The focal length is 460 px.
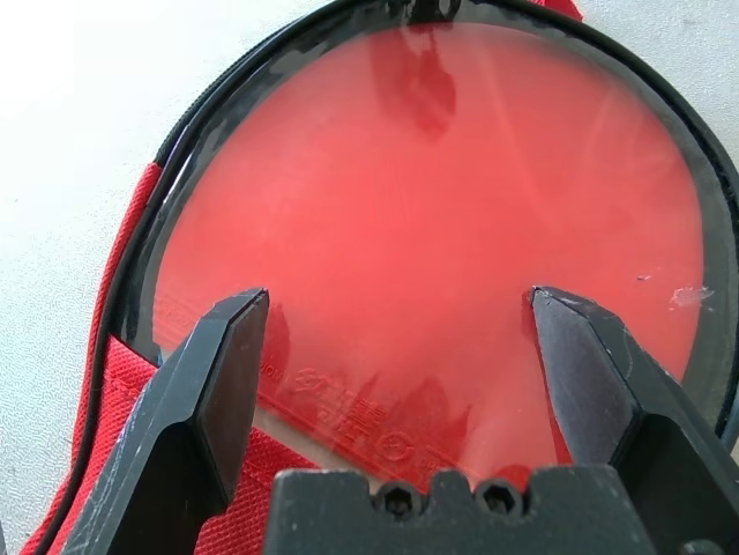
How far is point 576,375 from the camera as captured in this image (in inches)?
3.82

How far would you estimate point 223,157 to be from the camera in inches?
6.02

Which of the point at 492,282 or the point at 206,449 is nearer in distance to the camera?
the point at 206,449

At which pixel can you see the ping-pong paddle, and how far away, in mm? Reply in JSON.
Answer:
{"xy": [427, 231], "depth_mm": 143}

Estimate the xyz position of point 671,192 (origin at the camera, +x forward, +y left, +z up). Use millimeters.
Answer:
(143, -98, 27)

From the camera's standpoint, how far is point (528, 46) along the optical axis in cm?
16.0

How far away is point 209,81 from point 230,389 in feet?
0.455

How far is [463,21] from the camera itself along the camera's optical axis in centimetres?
16.6

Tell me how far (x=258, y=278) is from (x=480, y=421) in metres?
0.077

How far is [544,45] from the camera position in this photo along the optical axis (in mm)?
160

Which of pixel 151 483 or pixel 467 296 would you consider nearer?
pixel 151 483

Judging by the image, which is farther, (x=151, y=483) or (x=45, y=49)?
(x=45, y=49)

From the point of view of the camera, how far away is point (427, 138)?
5.93 inches

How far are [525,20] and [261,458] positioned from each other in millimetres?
172

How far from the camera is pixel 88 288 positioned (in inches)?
6.27

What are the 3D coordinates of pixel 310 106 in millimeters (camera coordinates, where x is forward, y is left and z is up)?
(156, 18, 58)

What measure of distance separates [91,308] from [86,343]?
0.042 ft

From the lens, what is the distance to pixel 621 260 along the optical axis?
0.137 meters
